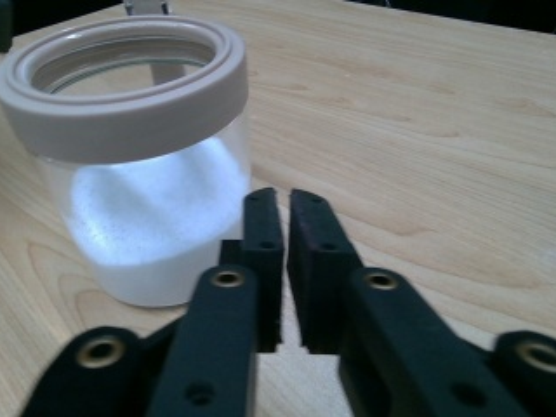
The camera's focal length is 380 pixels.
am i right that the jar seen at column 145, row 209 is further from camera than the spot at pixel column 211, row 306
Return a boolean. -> true
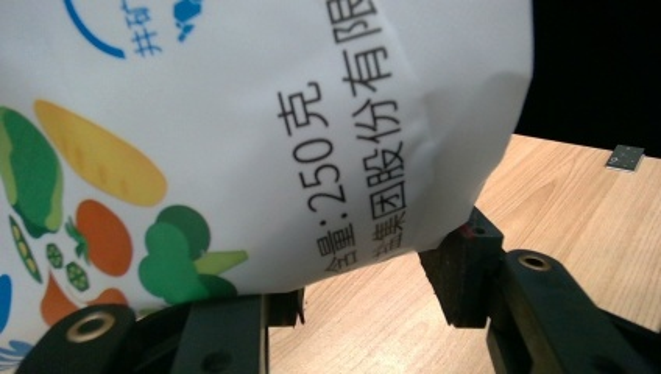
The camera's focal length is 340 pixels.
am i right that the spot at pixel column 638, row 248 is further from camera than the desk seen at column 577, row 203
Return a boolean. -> false
